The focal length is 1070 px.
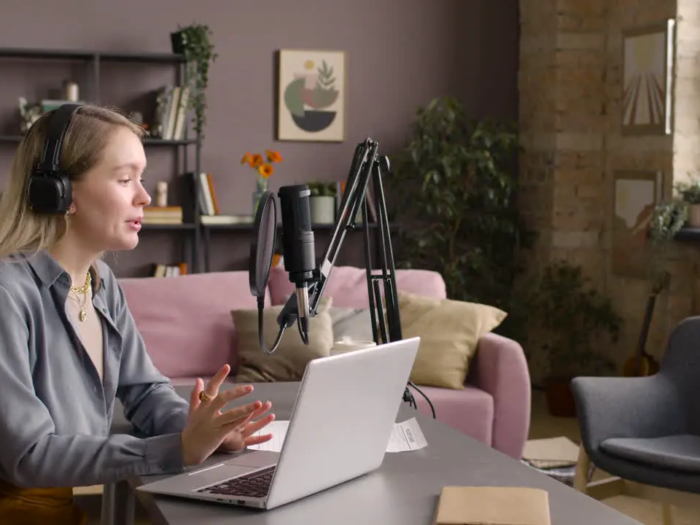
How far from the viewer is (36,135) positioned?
5.75 ft

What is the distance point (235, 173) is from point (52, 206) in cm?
423

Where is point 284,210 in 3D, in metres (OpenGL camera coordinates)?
(-0.10, 0.08, -1.59)

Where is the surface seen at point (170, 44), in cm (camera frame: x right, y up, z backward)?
(-96, 117, -575)

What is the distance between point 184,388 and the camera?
2575 mm

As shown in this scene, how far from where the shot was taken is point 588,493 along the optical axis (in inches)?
133

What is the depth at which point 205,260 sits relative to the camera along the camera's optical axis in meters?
5.82

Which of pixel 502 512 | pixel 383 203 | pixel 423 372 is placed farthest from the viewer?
pixel 423 372

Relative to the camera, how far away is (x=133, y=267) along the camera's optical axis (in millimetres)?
5797

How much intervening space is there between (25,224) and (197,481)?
0.50 m

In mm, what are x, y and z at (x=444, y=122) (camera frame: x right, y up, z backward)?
(507, 749, -5715)

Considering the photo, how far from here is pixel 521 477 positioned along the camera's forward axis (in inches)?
68.1

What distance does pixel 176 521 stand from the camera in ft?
4.94

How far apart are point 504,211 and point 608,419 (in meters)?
2.82

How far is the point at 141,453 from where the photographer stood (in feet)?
5.34

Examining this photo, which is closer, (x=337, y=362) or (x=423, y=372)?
(x=337, y=362)

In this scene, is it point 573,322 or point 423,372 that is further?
point 573,322

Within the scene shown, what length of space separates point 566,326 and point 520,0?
6.40 ft

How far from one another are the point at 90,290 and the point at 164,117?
3765 mm

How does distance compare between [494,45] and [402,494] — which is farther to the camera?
[494,45]

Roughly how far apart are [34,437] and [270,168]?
416 centimetres

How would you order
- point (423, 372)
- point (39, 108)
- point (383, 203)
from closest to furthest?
point (383, 203), point (423, 372), point (39, 108)

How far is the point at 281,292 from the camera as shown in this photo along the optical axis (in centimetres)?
433
